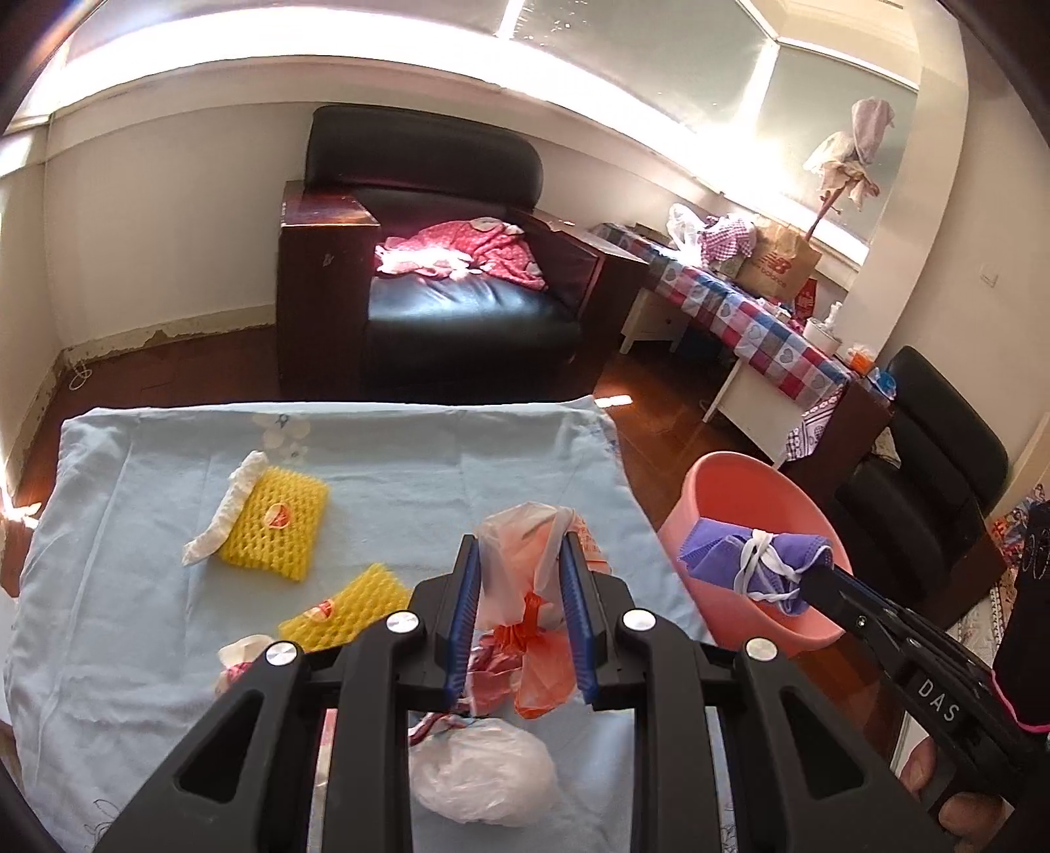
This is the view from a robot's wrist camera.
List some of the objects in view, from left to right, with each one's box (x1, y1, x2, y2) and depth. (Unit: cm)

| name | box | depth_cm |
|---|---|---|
| yellow foam net | [219, 467, 329, 581] | 21.2 |
| black leather chair | [277, 104, 647, 403] | 91.5 |
| yellow foam net | [278, 564, 411, 652] | 21.0 |
| red patterned cloth | [376, 217, 545, 291] | 108.7 |
| white plastic bag | [409, 718, 557, 827] | 12.4 |
| white plastic bag | [475, 503, 576, 631] | 11.7 |
| plaid tablecloth | [594, 223, 850, 410] | 111.2 |
| pink plastic bucket | [658, 451, 852, 656] | 40.4 |
| white plastic bag | [667, 203, 705, 268] | 152.9 |
| red patterned cloth | [699, 217, 757, 267] | 142.6 |
| brown paper bag | [734, 218, 822, 302] | 134.8 |

